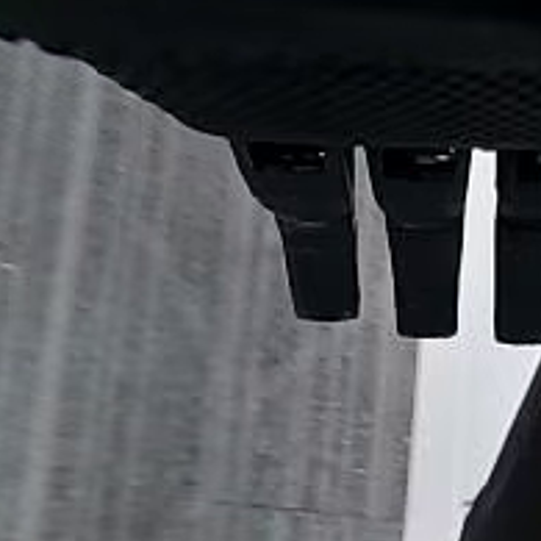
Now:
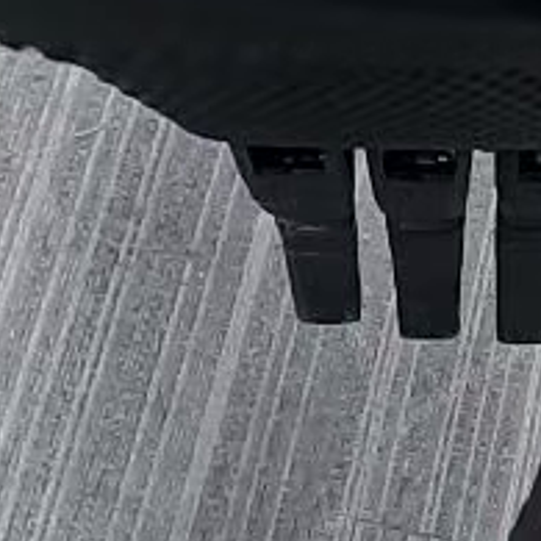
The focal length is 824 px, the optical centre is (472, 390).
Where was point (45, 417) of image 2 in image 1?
out of view
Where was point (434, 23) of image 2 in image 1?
on the gripper
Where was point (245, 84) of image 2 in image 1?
on the gripper
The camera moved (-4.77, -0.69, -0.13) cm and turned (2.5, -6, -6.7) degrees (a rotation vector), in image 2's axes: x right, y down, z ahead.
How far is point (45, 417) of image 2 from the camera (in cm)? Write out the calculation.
Same point in image 1: out of view, so can't triangulate
Depth by eye ≈ 56.5 cm
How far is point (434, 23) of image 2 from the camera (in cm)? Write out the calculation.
Same point in image 1: it moves with the camera, so can't triangulate
Depth by eye ≈ 5.1 cm
